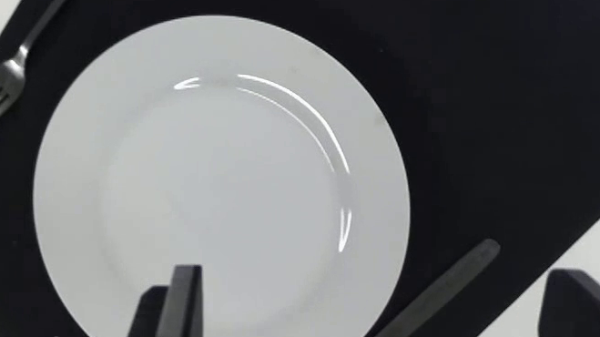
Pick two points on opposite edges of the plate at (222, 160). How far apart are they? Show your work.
Real size: about 24.0 cm
Edge pixels: (41, 147), (406, 247)
Size in the image = sqrt((406 - 41)^2 + (247 - 147)^2) = 378 px
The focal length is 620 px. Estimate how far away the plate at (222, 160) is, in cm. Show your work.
Depth = focal length * real size / size in the image = 620 * 24.0 / 378 = 39.4 cm
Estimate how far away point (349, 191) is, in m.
0.383
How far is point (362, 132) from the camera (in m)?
0.369
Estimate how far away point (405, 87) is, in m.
0.377
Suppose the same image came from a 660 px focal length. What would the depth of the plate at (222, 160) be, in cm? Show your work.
Depth = focal length * real size / size in the image = 660 * 24.0 / 378 = 41.9 cm
